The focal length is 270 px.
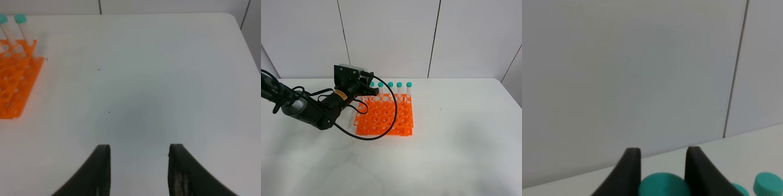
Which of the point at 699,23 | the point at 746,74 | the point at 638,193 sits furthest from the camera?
the point at 746,74

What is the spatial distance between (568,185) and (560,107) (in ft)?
0.341

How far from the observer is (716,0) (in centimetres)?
37.2

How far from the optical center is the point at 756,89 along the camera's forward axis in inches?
18.68

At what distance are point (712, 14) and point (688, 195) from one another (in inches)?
12.78

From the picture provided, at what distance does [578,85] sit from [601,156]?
114mm

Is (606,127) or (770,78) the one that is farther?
(770,78)

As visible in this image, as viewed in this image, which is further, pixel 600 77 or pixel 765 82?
pixel 765 82

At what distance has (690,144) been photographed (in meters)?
0.460

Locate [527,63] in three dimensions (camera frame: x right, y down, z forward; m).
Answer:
(-0.138, -0.038, 0.306)

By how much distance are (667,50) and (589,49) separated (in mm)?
106

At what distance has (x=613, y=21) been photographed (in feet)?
1.069

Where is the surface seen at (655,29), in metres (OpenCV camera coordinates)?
(0.004, -0.089, 0.352)

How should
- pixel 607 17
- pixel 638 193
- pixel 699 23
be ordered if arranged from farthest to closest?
pixel 699 23, pixel 607 17, pixel 638 193

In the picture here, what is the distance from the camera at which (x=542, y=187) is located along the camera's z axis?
353 millimetres

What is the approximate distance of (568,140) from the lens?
1.189 feet

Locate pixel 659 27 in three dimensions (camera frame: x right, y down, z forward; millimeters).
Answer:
(9, -91, 353)

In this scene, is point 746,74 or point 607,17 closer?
point 607,17

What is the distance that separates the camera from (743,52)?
1.405 ft

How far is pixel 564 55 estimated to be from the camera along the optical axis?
12.52 inches

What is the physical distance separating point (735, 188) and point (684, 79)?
12.62 inches

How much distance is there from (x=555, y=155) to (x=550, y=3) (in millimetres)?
191

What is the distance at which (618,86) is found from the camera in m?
0.361
